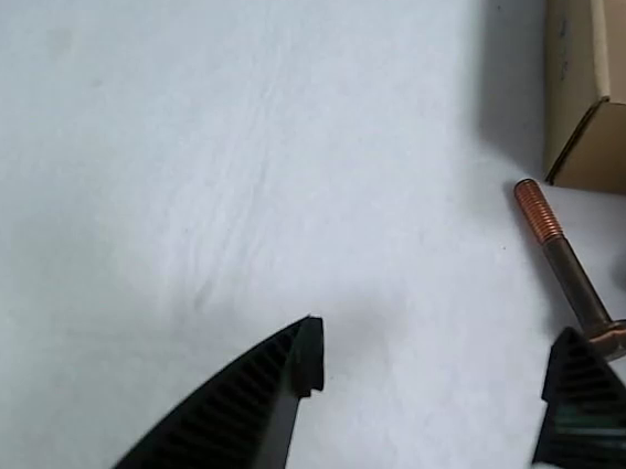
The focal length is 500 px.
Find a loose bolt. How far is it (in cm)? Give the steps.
Location: (570, 269)
Edges: (513, 192), (625, 354)
Apparent span = sqrt((625 - 513)**2 + (354 - 192)**2) = 197 px
True span ~ 7.5 cm
Depth = focal length * true span / apparent span = 500 * 7.5 / 197 = 19.0 cm
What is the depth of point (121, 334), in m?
0.19
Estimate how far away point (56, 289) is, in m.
0.20
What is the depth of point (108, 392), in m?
0.18
